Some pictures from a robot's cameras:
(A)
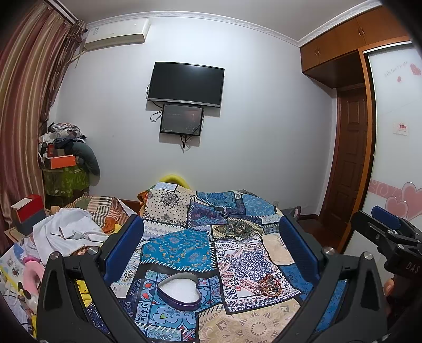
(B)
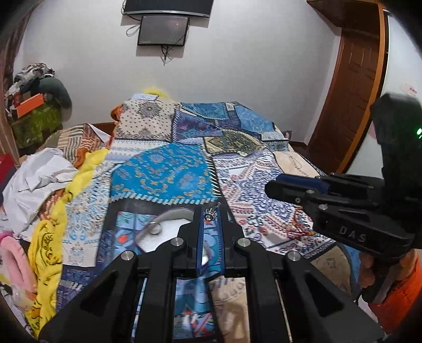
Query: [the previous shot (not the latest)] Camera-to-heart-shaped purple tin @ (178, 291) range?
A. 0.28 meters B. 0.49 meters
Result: A
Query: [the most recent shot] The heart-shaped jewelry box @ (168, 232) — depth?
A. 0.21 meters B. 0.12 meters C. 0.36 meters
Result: A
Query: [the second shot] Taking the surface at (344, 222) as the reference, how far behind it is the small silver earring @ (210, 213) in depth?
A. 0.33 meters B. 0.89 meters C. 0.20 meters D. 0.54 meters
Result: C
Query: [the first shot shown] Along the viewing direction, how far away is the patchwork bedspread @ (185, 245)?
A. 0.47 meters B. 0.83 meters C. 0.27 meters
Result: A
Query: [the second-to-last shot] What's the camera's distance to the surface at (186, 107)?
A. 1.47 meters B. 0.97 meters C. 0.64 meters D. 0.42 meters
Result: A
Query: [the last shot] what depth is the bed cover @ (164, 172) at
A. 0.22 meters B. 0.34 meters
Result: B
